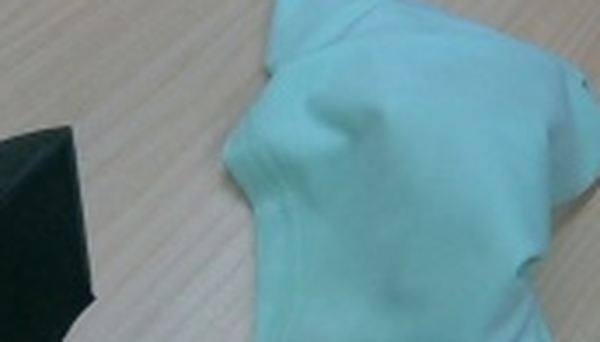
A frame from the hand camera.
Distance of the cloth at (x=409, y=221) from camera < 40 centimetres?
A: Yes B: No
A
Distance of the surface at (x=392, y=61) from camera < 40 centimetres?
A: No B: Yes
B
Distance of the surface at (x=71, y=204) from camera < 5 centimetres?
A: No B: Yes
A
